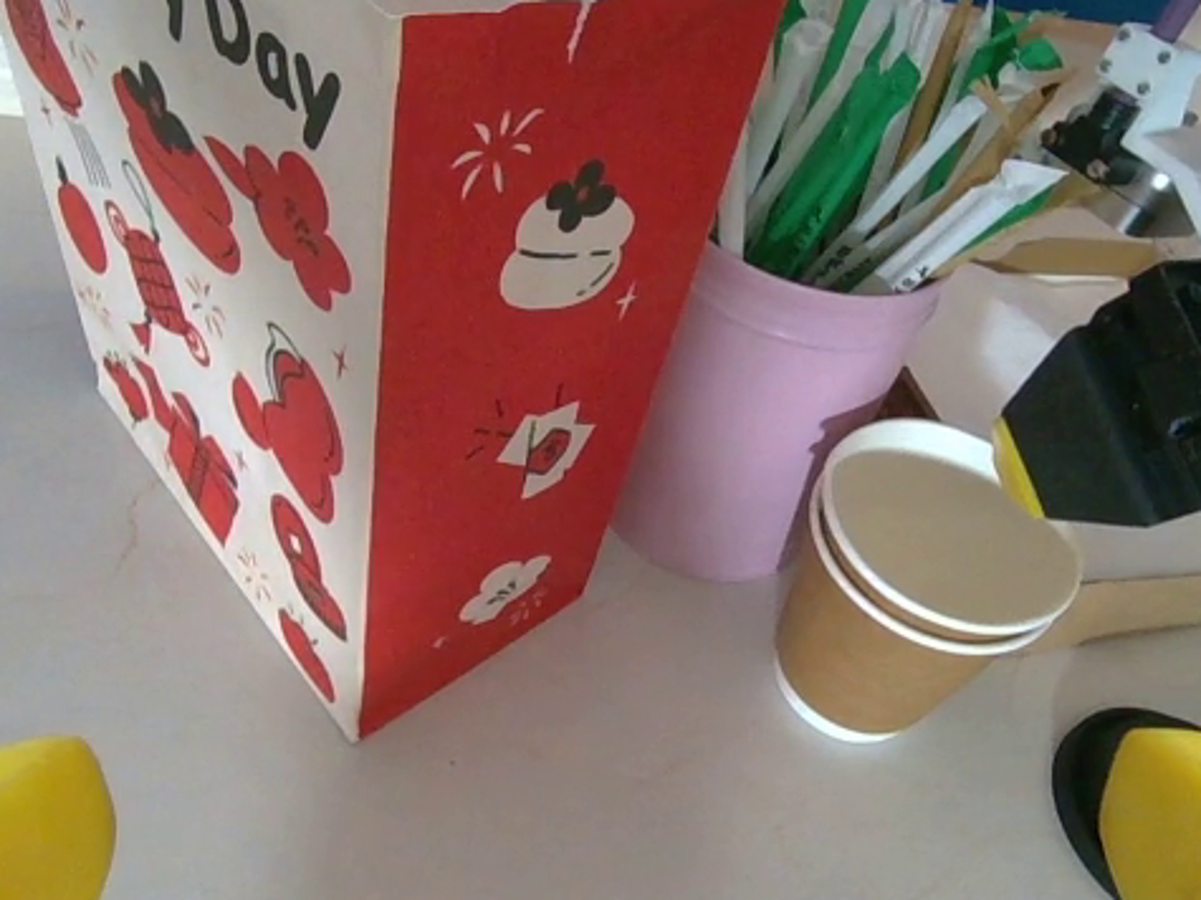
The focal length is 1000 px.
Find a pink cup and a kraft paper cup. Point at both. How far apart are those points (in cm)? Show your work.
Pink cup: pixel (780, 365), depth ~ 33.9 cm
Kraft paper cup: pixel (931, 542), depth ~ 32.1 cm
Difference across the image ~ 7.4 cm
Depth difference = 33.9 - 32.1 = 1.8 cm
Distance = sqrt(difference across the image**2 + depth difference**2) = sqrt(7.4**2 + 1.8**2) = 7.6 cm
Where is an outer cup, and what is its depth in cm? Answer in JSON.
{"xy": [865, 676], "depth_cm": 34.1}
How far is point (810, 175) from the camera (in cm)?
31.6
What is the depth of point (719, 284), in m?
0.33
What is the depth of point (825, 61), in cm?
31.6
